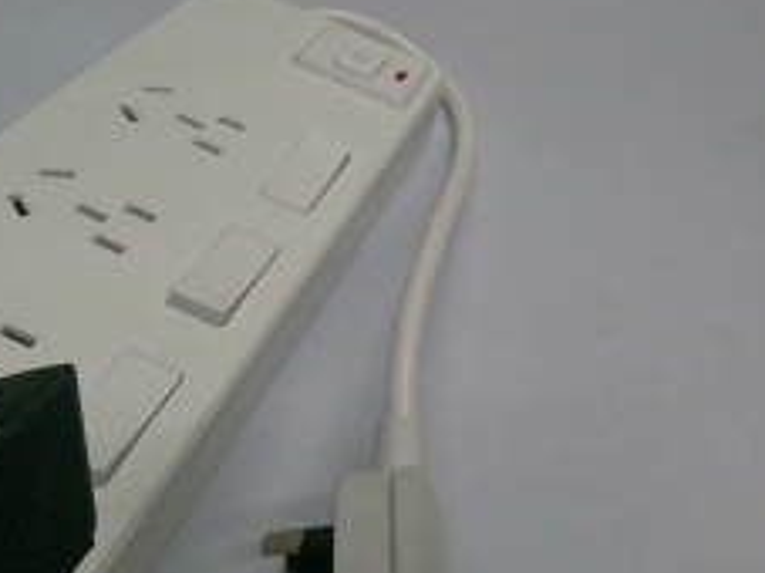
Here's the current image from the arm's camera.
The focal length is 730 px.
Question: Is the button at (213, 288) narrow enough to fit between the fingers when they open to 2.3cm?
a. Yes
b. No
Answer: a. Yes

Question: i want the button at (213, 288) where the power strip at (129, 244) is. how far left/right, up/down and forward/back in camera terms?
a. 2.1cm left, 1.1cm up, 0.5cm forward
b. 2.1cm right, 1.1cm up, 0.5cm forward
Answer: a. 2.1cm left, 1.1cm up, 0.5cm forward

